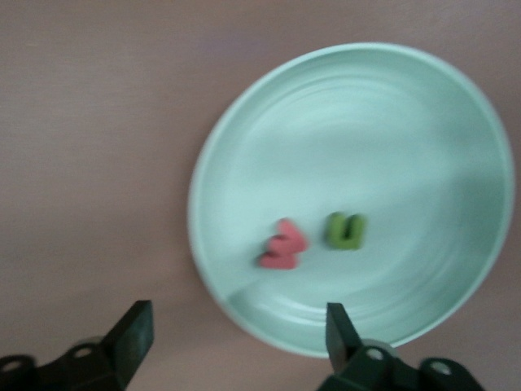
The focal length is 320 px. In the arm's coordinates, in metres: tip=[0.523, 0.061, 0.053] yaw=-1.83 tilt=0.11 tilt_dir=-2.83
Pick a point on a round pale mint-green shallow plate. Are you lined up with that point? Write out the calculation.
Round pale mint-green shallow plate: pixel (377, 130)
Going straight down, the gripper lands at: (241, 271)
Gap right in the image ≈ 0.091 m
Gap up in the image ≈ 0.091 m
Image right, in the arm's axes = (cos(yaw), sin(yaw)) = (cos(-1.83), sin(-1.83)) = (-0.256, -0.967)
Image up, in the arm's axes = (-sin(yaw), cos(yaw)) = (0.967, -0.256)
Move = gap right × image right + gap up × image up = 0.091 × (-0.256, -0.967) + 0.091 × (0.967, -0.256) = (0.065, -0.111) m
Target = tip + move = (0.523, 0.061) + (0.065, -0.111) = (0.588, -0.050) m
Length of the move = √(0.065² + (-0.111)²) = 0.129 m
Lined up (within 0.02 m)? 0.129 ≥ 0.02, so no
